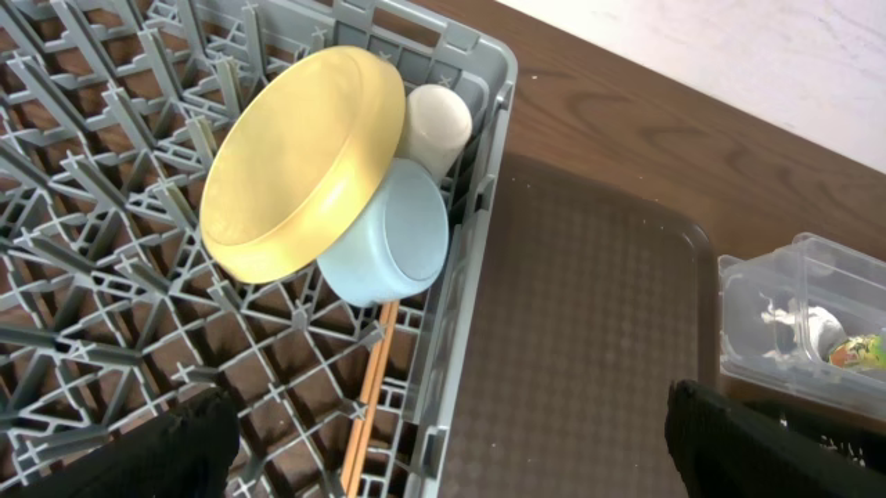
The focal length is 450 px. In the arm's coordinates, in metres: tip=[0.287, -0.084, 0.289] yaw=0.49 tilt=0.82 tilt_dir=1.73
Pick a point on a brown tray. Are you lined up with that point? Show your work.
Brown tray: at (595, 327)
Where the gripper would land if it went straight down: (325, 397)
Gap right in the image ≈ 0.261 m
Gap up in the image ≈ 0.068 m
Image right, in the arm's axes = (cos(yaw), sin(yaw)) = (cos(0.49), sin(0.49)) = (0.882, 0.471)
Image up, in the arm's axes = (-sin(yaw), cos(yaw)) = (-0.471, 0.882)
Move = gap right × image right + gap up × image up = 0.261 × (0.882, 0.471) + 0.068 × (-0.471, 0.882) = (0.198, 0.183) m
Target = tip + move = (0.287, -0.084) + (0.198, 0.183) = (0.485, 0.099) m
Distance to move = √(0.198² + 0.183²) = 0.270 m
Lined up (within 0.02 m)? 0.270 ≥ 0.02, so no
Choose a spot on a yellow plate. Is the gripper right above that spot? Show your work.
Yellow plate: at (306, 152)
Where the gripper would land if it went straight down: (325, 397)
Gap right in the image ≈ -0.034 m
Gap up in the image ≈ 0.143 m
Image right, in the arm's axes = (cos(yaw), sin(yaw)) = (cos(0.49), sin(0.49)) = (0.882, 0.471)
Image up, in the arm's axes = (-sin(yaw), cos(yaw)) = (-0.471, 0.882)
Move = gap right × image right + gap up × image up = -0.034 × (0.882, 0.471) + 0.143 × (-0.471, 0.882) = (-0.097, 0.110) m
Target = tip + move = (0.287, -0.084) + (-0.097, 0.110) = (0.190, 0.026) m
Distance to move = √((-0.097)² + 0.110²) = 0.147 m
Lined up (within 0.02 m)? 0.147 ≥ 0.02, so no
